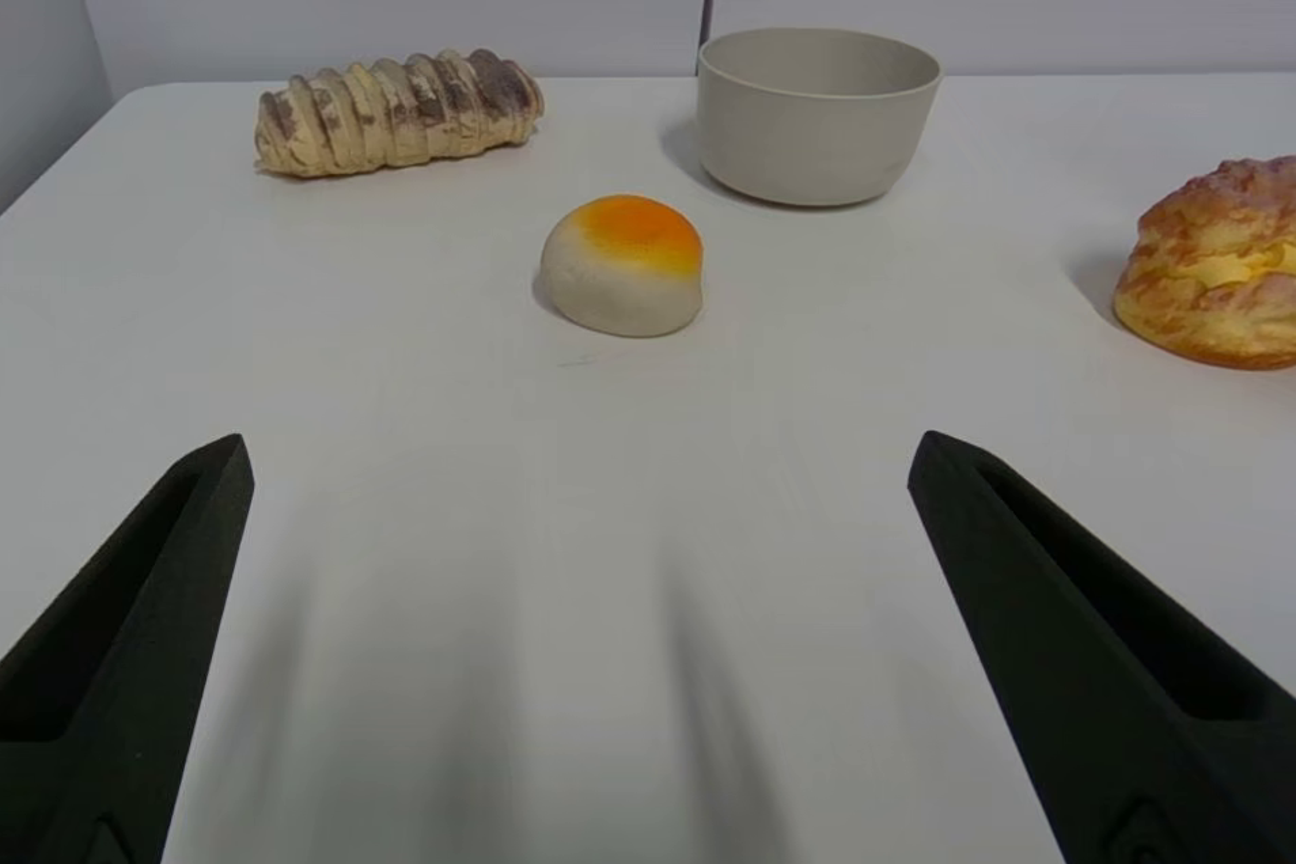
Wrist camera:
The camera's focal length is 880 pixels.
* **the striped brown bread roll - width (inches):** 2.2
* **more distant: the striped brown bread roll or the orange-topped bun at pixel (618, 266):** striped brown bread roll
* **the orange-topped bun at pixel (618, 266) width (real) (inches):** 2.4
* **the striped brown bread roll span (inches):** 6.0
